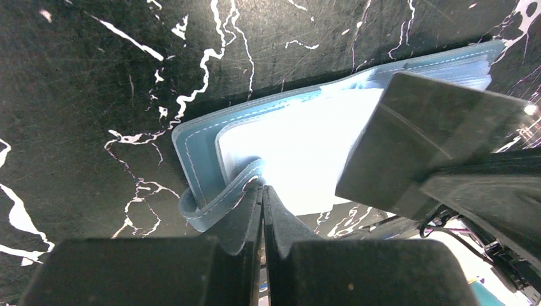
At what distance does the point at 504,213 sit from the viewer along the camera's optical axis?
0.412 feet

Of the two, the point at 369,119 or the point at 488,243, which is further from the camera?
the point at 488,243

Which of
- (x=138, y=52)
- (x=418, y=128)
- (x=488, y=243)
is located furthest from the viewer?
(x=488, y=243)

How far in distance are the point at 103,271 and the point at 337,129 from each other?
4.47 inches

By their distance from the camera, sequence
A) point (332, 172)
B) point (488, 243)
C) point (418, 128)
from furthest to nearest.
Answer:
point (488, 243) > point (332, 172) > point (418, 128)

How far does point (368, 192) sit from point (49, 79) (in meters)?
0.15

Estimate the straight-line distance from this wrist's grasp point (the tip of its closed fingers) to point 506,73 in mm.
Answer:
164

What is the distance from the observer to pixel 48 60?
0.224 feet

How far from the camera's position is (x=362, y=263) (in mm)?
32

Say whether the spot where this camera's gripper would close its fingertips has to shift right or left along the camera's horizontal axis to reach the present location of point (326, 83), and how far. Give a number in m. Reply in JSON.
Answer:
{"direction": "right", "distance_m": 0.027}

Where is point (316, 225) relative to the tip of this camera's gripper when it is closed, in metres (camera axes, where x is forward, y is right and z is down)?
(0.095, 0.048, 0.044)

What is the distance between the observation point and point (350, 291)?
0.097ft

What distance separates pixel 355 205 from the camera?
24.5 cm

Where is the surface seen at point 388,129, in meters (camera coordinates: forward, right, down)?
(0.129, 0.057, -0.013)

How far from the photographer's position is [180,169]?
0.390ft

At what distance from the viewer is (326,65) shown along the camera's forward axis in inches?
4.13

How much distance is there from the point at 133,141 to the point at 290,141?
6.5 centimetres

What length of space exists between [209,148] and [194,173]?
0.045 feet

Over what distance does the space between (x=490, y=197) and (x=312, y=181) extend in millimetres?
83

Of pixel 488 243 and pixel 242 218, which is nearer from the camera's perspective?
pixel 242 218

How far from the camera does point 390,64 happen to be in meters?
0.12

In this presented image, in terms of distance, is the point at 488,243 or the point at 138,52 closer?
the point at 138,52

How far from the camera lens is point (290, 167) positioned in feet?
0.46

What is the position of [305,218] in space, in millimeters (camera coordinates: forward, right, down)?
(221, 32, 51)

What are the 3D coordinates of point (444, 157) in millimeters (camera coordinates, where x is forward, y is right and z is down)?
(128, 84, 1)

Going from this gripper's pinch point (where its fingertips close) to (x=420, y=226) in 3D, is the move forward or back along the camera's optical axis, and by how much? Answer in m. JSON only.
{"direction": "forward", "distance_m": 0.283}

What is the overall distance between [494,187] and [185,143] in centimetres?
13.4
